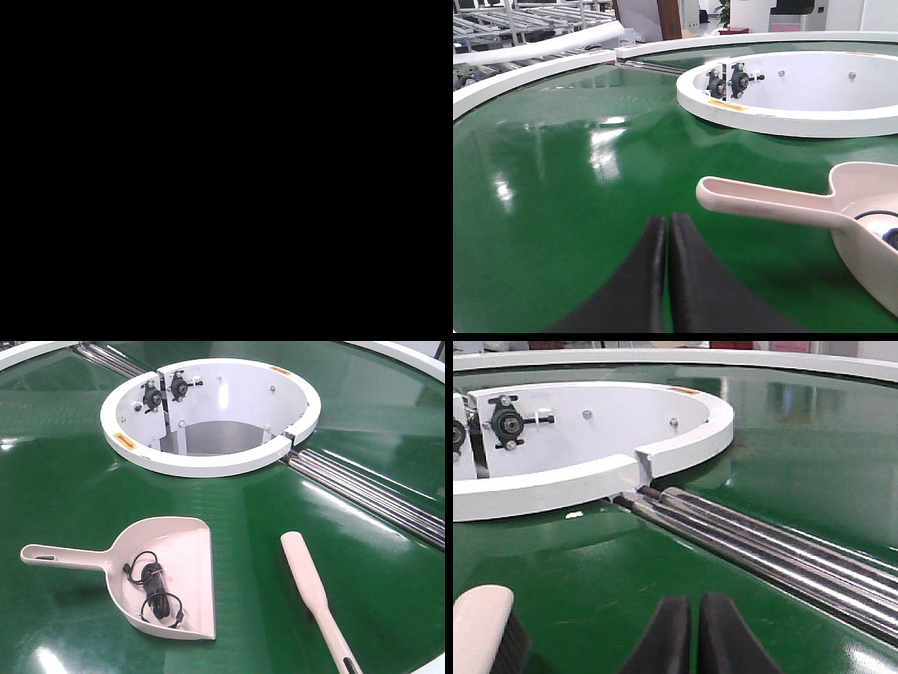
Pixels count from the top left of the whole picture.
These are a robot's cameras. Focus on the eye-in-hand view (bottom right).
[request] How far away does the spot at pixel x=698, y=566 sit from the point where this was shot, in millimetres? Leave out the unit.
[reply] 504
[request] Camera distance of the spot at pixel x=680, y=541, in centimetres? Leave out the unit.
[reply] 55.3
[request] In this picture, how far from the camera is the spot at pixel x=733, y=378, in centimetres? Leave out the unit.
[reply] 138.3
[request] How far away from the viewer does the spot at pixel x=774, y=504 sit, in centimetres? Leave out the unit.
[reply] 64.2
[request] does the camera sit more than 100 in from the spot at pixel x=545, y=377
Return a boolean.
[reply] False
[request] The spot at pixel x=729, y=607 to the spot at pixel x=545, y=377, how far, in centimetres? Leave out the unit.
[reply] 144.0
